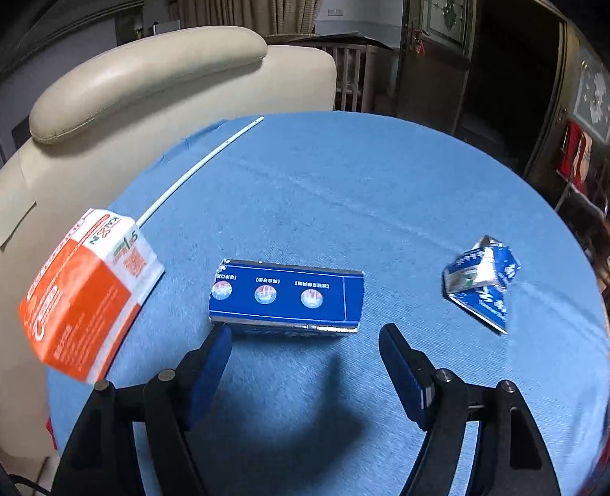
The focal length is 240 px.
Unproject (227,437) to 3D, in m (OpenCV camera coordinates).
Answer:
(-0.049, 0.118, 0.112)

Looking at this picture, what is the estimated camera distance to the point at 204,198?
0.913 feet

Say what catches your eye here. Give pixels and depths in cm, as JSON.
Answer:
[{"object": "cream sofa", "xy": [147, 84], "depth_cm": 26.1}, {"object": "thin white stick", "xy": [193, 170], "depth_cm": 32.4}, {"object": "crumpled blue wrapper", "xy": [481, 277], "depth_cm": 17.0}, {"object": "long blue box", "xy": [286, 299], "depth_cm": 12.2}, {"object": "blue tablecloth", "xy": [343, 198], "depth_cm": 27.3}]

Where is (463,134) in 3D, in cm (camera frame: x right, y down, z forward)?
(200.1, -148.9, 234.8)

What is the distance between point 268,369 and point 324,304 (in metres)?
0.067

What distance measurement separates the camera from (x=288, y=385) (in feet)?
0.457

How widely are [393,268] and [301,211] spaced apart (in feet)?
0.368

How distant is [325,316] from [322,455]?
91 mm

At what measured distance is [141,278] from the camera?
0.166 meters

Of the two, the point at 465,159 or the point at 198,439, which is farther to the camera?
the point at 465,159

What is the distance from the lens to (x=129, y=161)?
1.073 ft

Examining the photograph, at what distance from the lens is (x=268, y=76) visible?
1.607ft

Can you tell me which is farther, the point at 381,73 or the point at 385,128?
the point at 381,73

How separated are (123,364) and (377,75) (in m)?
2.164

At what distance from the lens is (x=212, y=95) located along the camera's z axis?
0.408 m

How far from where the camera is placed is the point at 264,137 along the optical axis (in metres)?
0.402

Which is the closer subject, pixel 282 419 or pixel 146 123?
pixel 282 419

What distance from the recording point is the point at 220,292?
121mm
